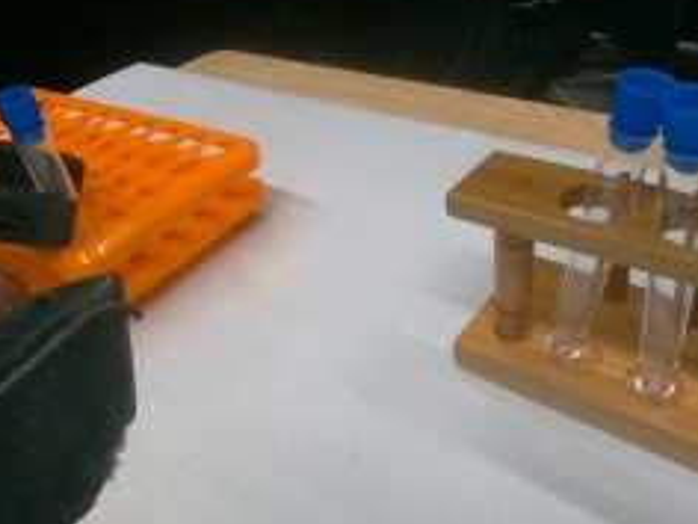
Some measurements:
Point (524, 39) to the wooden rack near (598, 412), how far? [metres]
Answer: 1.695 m
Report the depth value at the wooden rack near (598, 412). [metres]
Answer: 0.228 m
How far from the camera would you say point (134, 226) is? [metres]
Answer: 0.303 m
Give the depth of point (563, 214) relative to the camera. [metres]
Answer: 0.196 m
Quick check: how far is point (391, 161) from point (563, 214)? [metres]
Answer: 0.228 m
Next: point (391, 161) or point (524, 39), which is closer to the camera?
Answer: point (391, 161)
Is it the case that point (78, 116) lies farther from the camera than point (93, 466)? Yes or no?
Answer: yes
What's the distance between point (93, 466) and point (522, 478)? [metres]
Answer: 0.177 m
